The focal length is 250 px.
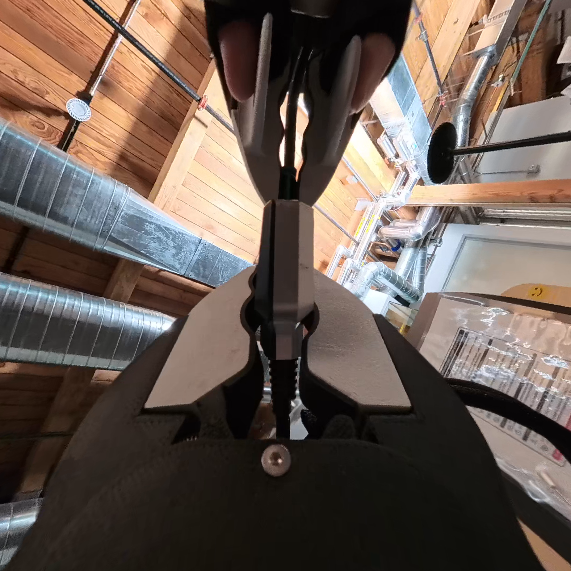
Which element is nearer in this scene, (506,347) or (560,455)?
(560,455)

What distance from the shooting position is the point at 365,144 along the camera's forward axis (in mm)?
2735

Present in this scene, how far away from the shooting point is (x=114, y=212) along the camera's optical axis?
1.505 metres

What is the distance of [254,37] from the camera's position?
0.101m

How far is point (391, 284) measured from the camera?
10.466ft

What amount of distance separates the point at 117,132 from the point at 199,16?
1.164m

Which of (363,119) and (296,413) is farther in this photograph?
(296,413)

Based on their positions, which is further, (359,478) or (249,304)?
(249,304)

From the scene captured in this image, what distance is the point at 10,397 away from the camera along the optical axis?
192.1 cm

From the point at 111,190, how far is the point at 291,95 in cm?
177.1

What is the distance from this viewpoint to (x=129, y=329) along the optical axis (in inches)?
64.61

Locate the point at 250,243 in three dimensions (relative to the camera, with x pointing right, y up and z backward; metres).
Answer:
(-0.391, 0.466, -2.825)

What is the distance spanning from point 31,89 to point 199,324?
8.299 ft

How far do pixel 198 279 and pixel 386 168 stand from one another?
102.83 inches

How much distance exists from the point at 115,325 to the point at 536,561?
1.936 m

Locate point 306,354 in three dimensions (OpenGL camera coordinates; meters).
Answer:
(0.007, -0.022, -0.077)

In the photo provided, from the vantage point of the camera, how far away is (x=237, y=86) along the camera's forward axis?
110 millimetres

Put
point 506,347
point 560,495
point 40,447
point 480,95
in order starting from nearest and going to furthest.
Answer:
point 560,495 → point 506,347 → point 40,447 → point 480,95

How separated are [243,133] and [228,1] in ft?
0.141

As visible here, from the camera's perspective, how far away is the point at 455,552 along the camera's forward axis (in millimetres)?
39

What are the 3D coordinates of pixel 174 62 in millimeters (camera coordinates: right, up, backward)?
(-889, 1790, -2013)

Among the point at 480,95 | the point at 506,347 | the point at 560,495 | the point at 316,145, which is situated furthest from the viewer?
the point at 480,95

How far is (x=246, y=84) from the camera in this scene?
0.110m
